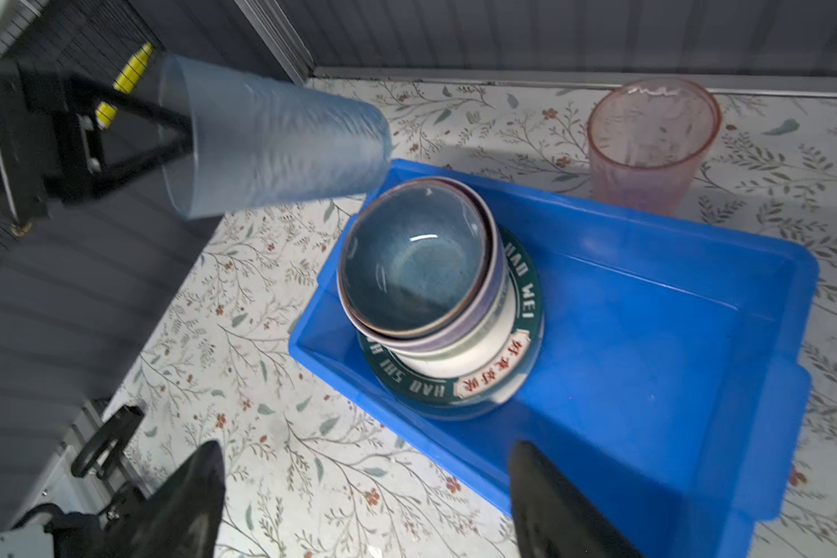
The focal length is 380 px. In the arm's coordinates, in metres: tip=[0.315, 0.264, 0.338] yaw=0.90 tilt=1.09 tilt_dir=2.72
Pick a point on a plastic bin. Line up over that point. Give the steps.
Plastic bin: pixel (659, 401)
Spot straight below the gripper: (518, 487)
Error right in the image ~ 0.128 m
Error up in the image ~ 0.056 m
Image right, in the arm's axes = (cos(yaw), sin(yaw)) = (cos(0.90), sin(0.90)) = (0.622, 0.783)
Image up, in the arm's axes = (-sin(yaw), cos(yaw)) = (-0.783, 0.622)
Move = error right * image right + error up * image up = 0.128 * (0.622, 0.783) + 0.056 * (-0.783, 0.622) = (0.036, 0.135) m
Goal = tip + move = (0.315, 0.264) + (0.036, 0.135) = (0.351, 0.399) m
Distance to move = sqrt(0.036**2 + 0.135**2) = 0.140 m
Already lined up (within 0.02 m)? 0.140 >= 0.02, so no
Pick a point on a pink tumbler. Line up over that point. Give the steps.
Pink tumbler: pixel (678, 130)
Spot straight below the gripper: (518, 487)
Error right in the image ~ 0.178 m
Error up in the image ~ 0.215 m
Image right, in the arm's axes = (cos(yaw), sin(yaw)) = (cos(0.90), sin(0.90)) = (0.622, 0.783)
Image up, in the arm's axes = (-sin(yaw), cos(yaw)) = (-0.783, 0.622)
Move = error right * image right + error up * image up = 0.178 * (0.622, 0.783) + 0.215 * (-0.783, 0.622) = (-0.058, 0.273) m
Goal = tip + move = (0.315, 0.264) + (-0.058, 0.273) = (0.257, 0.537) m
Distance to move = sqrt((-0.058)**2 + 0.273**2) = 0.279 m
Already lined up (within 0.02 m)? 0.279 >= 0.02, so no
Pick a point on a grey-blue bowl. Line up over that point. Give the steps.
Grey-blue bowl: pixel (415, 246)
Spot straight below the gripper: (518, 487)
Error right in the image ~ -0.051 m
Error up in the image ~ 0.204 m
Image right, in the arm's axes = (cos(yaw), sin(yaw)) = (cos(0.90), sin(0.90)) = (0.622, 0.783)
Image up, in the arm's axes = (-sin(yaw), cos(yaw)) = (-0.783, 0.622)
Move = error right * image right + error up * image up = -0.051 * (0.622, 0.783) + 0.204 * (-0.783, 0.622) = (-0.191, 0.087) m
Goal = tip + move = (0.315, 0.264) + (-0.191, 0.087) = (0.124, 0.351) m
Distance to move = sqrt((-0.191)**2 + 0.087**2) = 0.210 m
Already lined up (within 0.02 m)? 0.210 >= 0.02, so no
